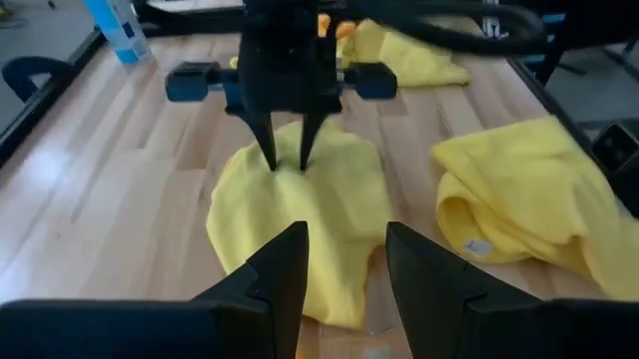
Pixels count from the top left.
whats the distance gripper tips -> the cloth at (420, 64)
A. 44 cm B. 24 cm C. 81 cm D. 148 cm
=> A
Does the TCP fall short of the yellow microfiber towel at (526, 200) after 46 cm along its heading?
A. No B. Yes
=> A
From the camera's perspective on the wrist, up or down to point at the white tag at (480, 247)?
A. up B. down
=> B
